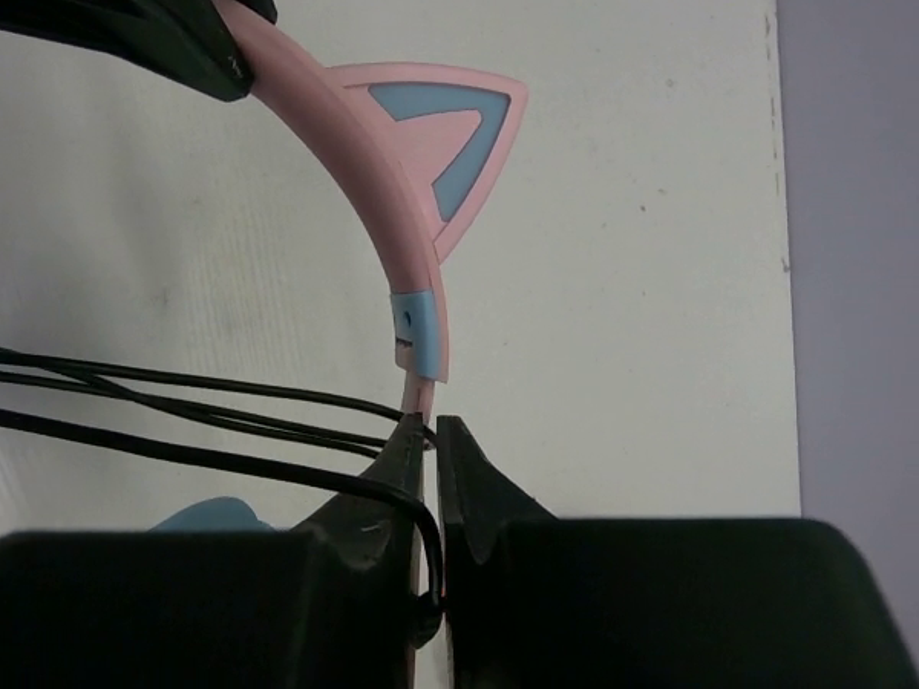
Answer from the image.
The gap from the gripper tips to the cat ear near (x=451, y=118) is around 75mm.
